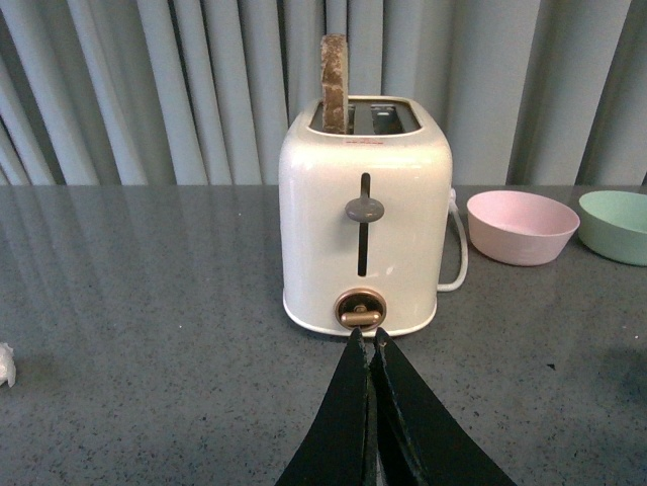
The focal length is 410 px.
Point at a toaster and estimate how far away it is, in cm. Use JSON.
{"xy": [365, 191], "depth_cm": 26.2}
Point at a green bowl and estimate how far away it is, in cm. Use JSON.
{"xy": [608, 232], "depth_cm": 42.9}
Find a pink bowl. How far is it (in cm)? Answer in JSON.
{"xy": [533, 240], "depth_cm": 40.5}
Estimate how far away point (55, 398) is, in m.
0.290
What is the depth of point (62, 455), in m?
0.252
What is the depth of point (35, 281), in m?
0.418
